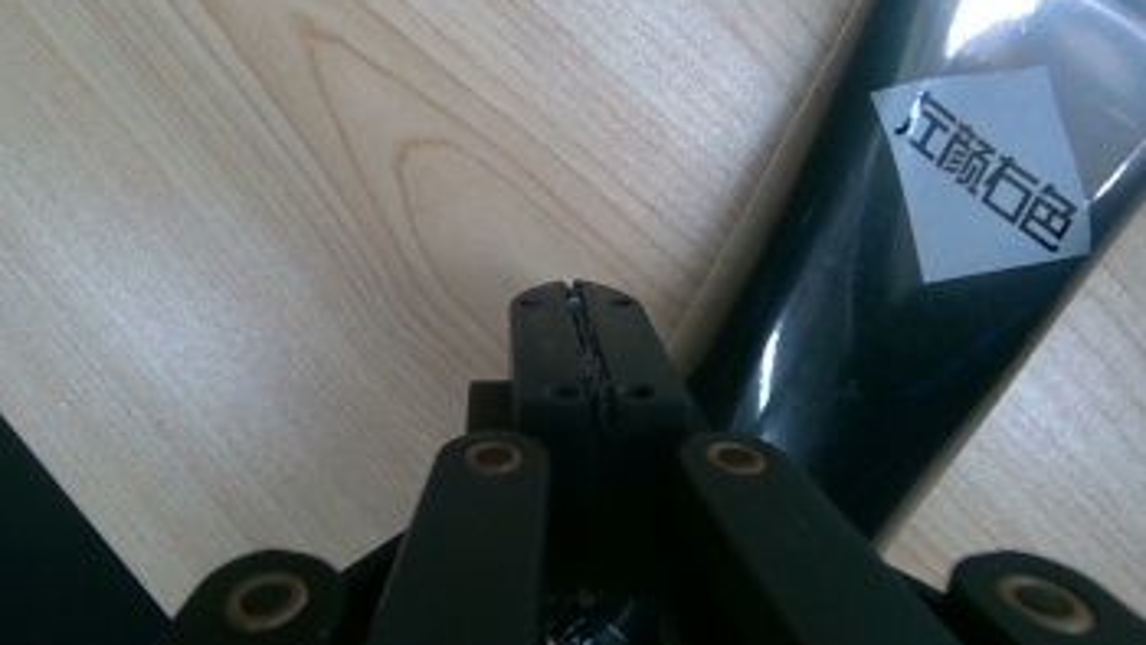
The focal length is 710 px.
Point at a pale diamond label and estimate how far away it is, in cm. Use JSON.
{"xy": [977, 132], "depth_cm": 10.3}
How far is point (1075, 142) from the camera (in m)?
0.104
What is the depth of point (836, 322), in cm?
10.4
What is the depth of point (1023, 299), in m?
0.101
